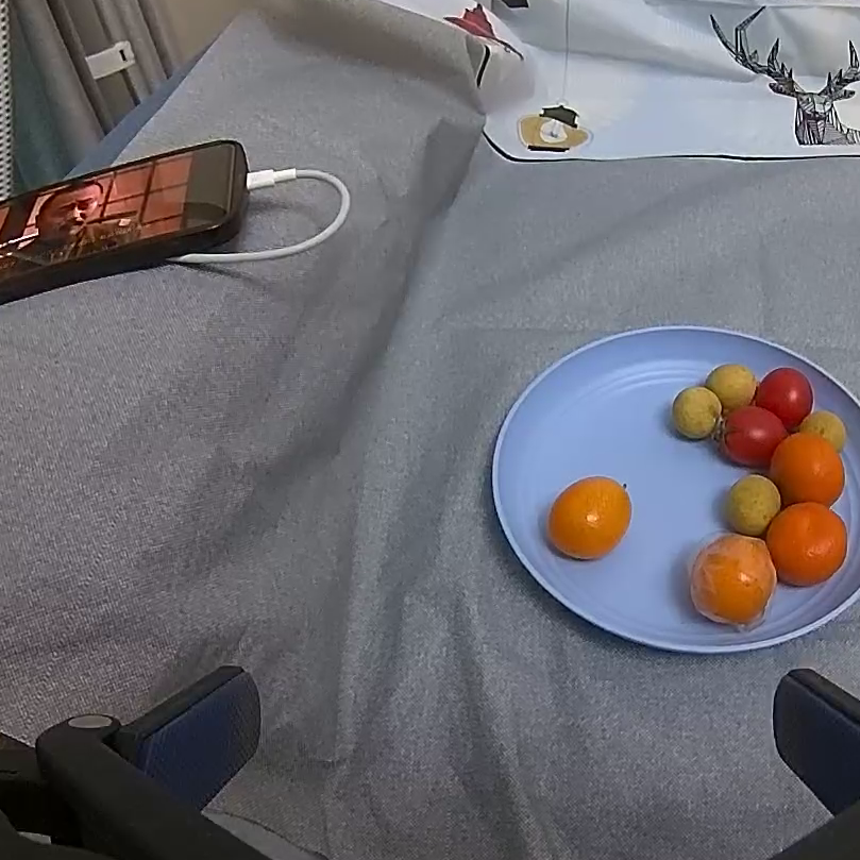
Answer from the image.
Q1. If someone who confuses left with right were asked to point at the object on the left here, which would they point at, the phone at (146, 213) or the orange at (594, 509)?
A1. the orange

Q2. If a tool sweeps the orange at (594, 509) rightward in the camera image, does the orange at (594, 509) get closer to the phone at (146, 213)?
A2. no

Q3. Would a computed width ratio of the blue plate at (594, 414) over the orange at (594, 509) below one be a mistake?
A3. yes

Q4. If someone wrote a minus sign in front of their answer for the length of the blue plate at (594, 414) minus the length of the orange at (594, 509), did they err?
A4. yes

